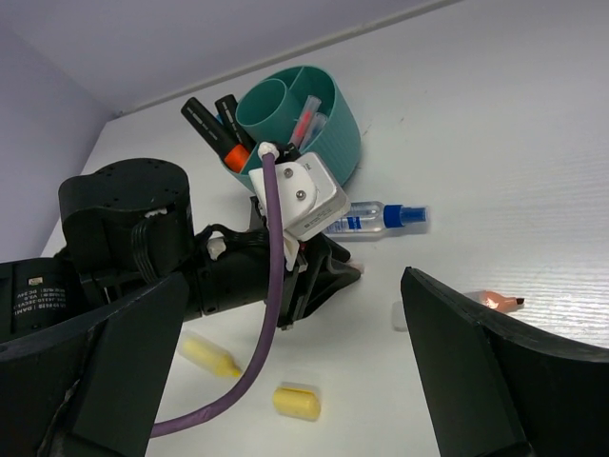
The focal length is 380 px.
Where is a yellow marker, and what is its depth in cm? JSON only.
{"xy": [206, 354], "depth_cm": 40.6}
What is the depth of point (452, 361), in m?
0.099
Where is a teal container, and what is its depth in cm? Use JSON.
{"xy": [282, 94], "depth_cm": 39.4}
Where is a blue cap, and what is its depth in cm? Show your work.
Position in the image: (396, 214)
Edge pixels: (383, 216), (425, 216)
Span in the image = 425 - 383 = 42 px
Actual span ≈ 3.9 cm
Depth = focal length × actual span / span in the image = 380 × 3.9 / 42 = 35.3 cm
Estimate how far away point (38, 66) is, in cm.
75.6
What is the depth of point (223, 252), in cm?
26.4
